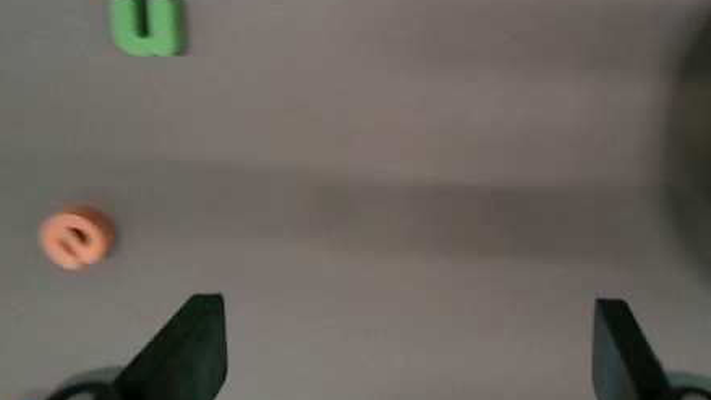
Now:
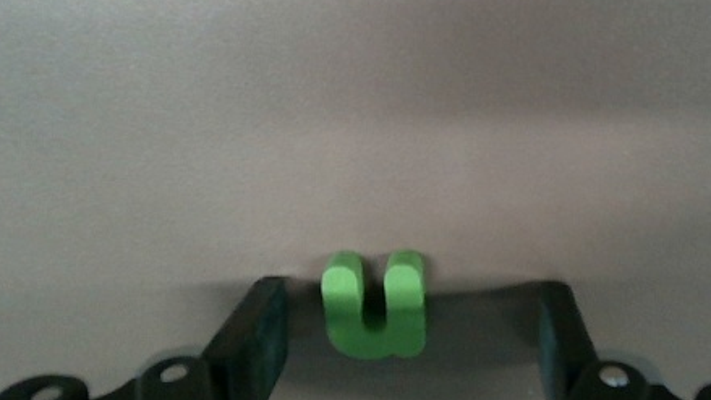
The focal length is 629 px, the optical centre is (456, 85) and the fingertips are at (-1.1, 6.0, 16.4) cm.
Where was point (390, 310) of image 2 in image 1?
[153, 26]
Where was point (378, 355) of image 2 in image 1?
[145, 53]
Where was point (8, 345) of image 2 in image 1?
out of view
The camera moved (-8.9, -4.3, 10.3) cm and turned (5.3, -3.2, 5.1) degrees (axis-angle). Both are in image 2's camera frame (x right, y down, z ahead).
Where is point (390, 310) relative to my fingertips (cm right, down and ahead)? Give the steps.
Match in image 1: (153, 26)
Lens distortion: small
Corrected for the turn = (153, 26) rotated by (-5.3, 3.2, -5.1) degrees = (194, 110)
Disparity in y = 110 - 310 = -200 px
Pixels from centre = 110 - 85 = 25 px
Depth = (focal length × move down - pixels from centre × move ahead) / disparity = (629 × (-4.3) - 25 × 10.3) / (-200) = (-2704.7 - 257.5) / (-200) = -2962.2 / (-200) = 14.8 cm
Right of the camera = (x - centre x) × depth / focal length = (390 - 456) × 14.8 / 629 = -1.6 cm
Down from the camera = (y - centre y) × depth / focal length = (310 - 85) × 14.8 / 629 = 5.3 cm
Offset = (right, down, depth) - fingertips = (-1.6, 5.3, 14.8) - (-1.1, 6.0, 16.4) = (-0.5, -0.7, -1.6) cm
Between the fingers? yes
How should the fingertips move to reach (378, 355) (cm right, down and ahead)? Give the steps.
Match in image 1: (145, 53)
Lens distortion: small
Corrected for the turn = (145, 53) rotated by (-5.3, 3.2, -5.1) degrees = (188, 137)
Disparity in y = 137 - 355 = -218 px
Pixels from centre = 137 - 85 = 52 px
Depth = (focal length × move down - pixels from centre × move ahead) / disparity = (629 × (-4.3) - 52 × 10.3) / (-218) = (-2704.7 - 535.6) / (-218) = -3240.3 / (-218) = 14.9 cm
Right of the camera = (x - centre x) × depth / focal length = (378 - 456) × 14.9 / 629 = -1.8 cm
Down from the camera = (y - centre y) × depth / focal length = (355 - 85) × 14.9 / 629 = 6.4 cm
Offset = (right, down, depth) - fingertips = (-1.8, 6.4, 14.9) - (-1.1, 6.0, 16.4) = (-0.7, 0.4, -1.5) cm
Between the fingers? yes
